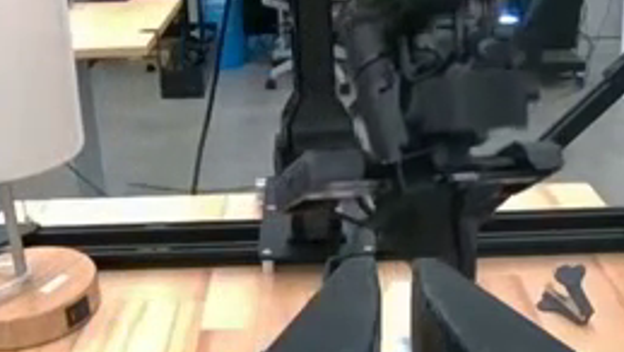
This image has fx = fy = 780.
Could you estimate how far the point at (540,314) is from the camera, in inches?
Approx. 29.2 inches.
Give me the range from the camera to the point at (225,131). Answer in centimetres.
Approx. 357.6 centimetres.
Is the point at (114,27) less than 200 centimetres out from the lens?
No.
